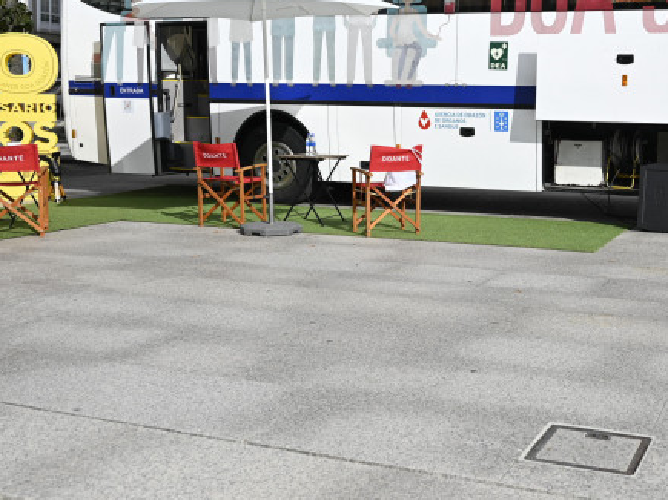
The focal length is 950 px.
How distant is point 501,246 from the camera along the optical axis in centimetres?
939

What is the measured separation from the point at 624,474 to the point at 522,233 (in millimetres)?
6644

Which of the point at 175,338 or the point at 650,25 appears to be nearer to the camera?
the point at 175,338

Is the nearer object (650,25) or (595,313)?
(595,313)

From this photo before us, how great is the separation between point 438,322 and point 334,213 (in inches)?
229

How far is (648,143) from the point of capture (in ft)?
34.8

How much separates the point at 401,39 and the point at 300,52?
1474 millimetres

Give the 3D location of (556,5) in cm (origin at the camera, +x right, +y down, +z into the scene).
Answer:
(257, -284, 1070)

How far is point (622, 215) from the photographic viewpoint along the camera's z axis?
11787 millimetres

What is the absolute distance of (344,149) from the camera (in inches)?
487

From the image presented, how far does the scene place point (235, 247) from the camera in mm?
9403

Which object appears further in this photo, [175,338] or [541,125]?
[541,125]

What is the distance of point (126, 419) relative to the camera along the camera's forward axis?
176 inches

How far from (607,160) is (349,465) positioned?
7.87 m

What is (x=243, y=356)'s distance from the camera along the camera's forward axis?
18.1 ft

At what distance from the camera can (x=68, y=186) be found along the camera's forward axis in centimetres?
1599

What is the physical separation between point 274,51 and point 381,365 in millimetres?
8153

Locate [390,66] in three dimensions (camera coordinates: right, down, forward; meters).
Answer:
(0.71, -2.29, 11.84)

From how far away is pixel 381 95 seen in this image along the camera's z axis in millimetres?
11969

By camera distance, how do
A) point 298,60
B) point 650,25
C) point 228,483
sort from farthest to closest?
point 298,60
point 650,25
point 228,483

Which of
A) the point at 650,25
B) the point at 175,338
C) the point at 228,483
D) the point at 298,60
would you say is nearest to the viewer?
the point at 228,483

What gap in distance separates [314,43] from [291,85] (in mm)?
639

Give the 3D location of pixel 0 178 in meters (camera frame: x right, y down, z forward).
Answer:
(-3.71, -0.82, 11.38)
